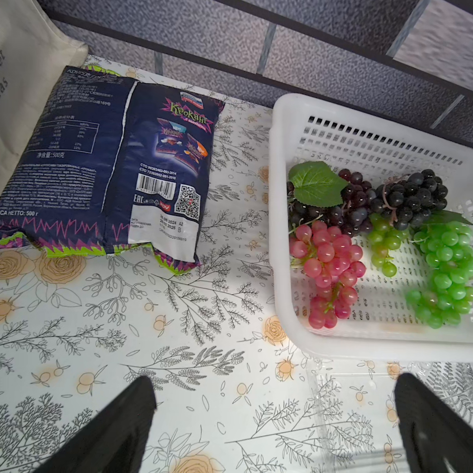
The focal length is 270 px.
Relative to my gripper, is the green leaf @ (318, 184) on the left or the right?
Right.
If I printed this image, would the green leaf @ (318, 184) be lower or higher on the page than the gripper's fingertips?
Higher.
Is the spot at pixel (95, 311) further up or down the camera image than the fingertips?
Up.
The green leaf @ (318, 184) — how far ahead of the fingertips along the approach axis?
0.250 meters.
